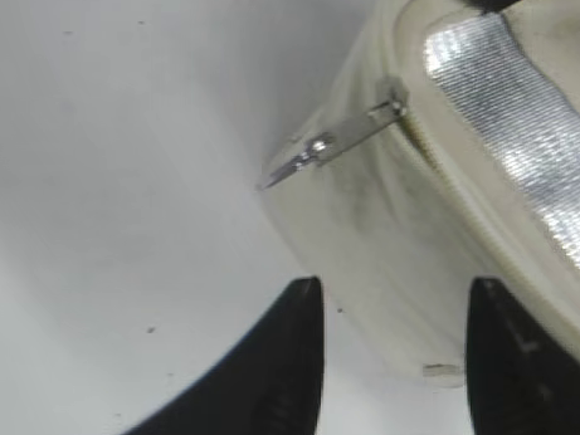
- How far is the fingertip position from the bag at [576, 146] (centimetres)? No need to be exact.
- 10 centimeters.
